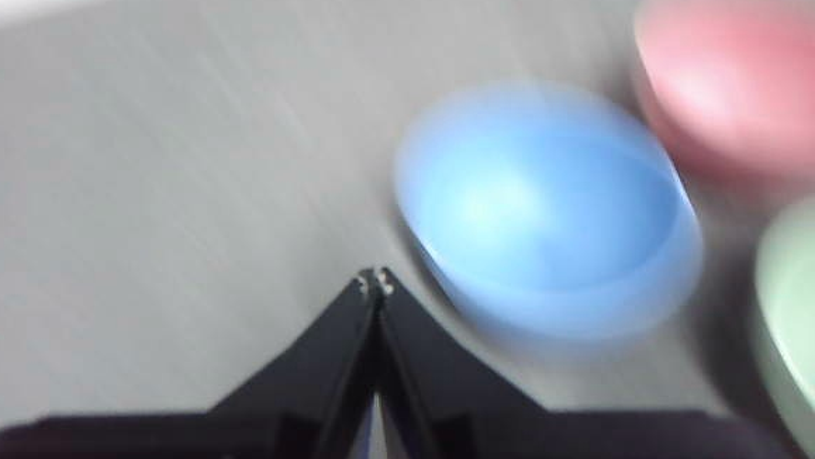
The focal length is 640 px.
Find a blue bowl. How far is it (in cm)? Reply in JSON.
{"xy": [548, 211], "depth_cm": 41.5}
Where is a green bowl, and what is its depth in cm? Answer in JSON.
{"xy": [784, 263], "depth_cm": 32.8}
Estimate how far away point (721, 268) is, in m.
0.391
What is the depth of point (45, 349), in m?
0.391
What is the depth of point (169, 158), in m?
0.510
